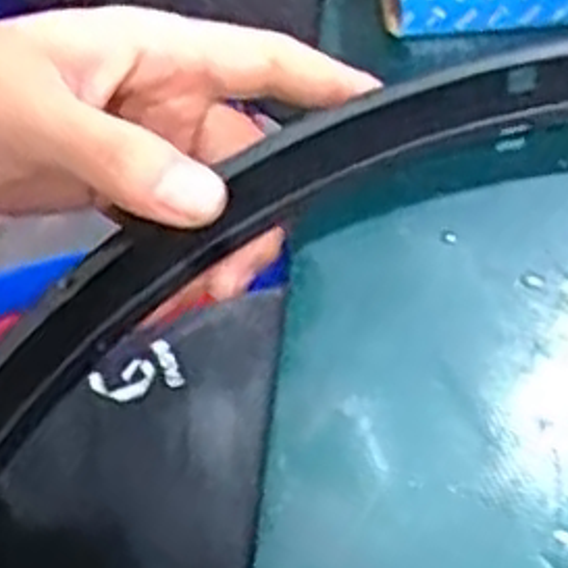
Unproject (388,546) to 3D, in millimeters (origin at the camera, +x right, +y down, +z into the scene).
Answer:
(26, 66, 296)

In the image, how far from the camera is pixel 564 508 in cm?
29.4

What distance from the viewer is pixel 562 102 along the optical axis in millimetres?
364

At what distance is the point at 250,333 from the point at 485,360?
0.223 m

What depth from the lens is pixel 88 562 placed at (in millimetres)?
460

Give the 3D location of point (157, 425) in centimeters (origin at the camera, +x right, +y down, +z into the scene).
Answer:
(-5.3, 6.0, 50.8)

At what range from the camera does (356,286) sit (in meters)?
0.343

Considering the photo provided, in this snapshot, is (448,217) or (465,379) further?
(448,217)

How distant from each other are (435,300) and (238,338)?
205 mm

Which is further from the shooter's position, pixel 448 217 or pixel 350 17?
pixel 350 17

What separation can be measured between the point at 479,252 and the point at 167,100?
0.106m

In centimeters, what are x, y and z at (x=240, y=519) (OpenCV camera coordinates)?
(-1.7, 9.4, 47.7)

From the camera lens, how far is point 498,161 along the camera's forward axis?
371 mm

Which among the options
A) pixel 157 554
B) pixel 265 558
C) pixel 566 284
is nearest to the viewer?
pixel 265 558

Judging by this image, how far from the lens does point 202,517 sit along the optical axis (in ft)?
1.569

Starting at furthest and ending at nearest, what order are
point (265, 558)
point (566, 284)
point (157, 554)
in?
1. point (157, 554)
2. point (566, 284)
3. point (265, 558)

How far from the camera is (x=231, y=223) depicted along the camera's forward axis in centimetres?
36.2

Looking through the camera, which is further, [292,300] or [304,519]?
[292,300]

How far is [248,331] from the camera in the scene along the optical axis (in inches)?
21.00

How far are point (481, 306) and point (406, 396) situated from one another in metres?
0.037

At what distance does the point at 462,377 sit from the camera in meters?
0.321

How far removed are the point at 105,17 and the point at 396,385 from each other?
141 mm

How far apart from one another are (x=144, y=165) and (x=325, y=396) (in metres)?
0.079
